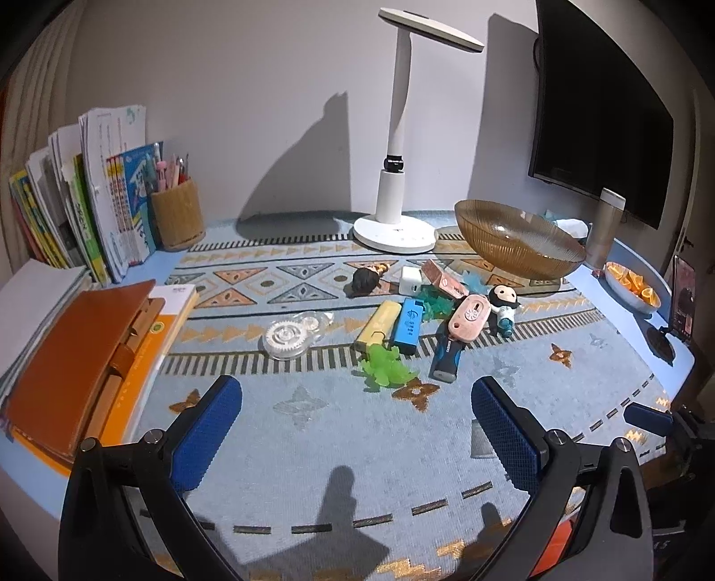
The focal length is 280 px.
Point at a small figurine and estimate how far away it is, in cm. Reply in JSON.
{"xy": [502, 297], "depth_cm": 29.9}
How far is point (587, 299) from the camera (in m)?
0.361
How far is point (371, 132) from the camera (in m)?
0.463
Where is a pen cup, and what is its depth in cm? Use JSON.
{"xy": [177, 210], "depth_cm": 39.4}
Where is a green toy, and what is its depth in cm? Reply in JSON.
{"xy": [383, 366], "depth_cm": 23.1}
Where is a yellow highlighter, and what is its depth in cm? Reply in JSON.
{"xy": [376, 331], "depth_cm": 27.2}
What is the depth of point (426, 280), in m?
0.358
